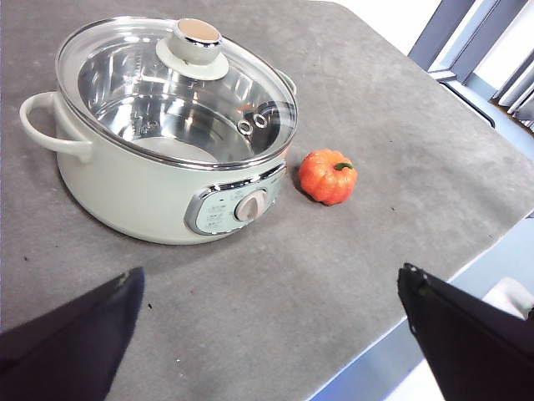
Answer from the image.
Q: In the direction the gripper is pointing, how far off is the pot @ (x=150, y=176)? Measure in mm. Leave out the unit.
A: 196
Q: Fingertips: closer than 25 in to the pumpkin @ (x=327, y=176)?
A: yes
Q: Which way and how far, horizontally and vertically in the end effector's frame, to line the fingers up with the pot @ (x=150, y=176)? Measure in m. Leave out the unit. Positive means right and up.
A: [-0.105, -0.022]
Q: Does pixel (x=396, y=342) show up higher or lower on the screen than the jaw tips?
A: lower
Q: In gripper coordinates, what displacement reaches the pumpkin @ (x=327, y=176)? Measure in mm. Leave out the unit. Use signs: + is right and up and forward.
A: [74, -77, 379]
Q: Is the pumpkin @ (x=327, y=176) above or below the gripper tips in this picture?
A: above
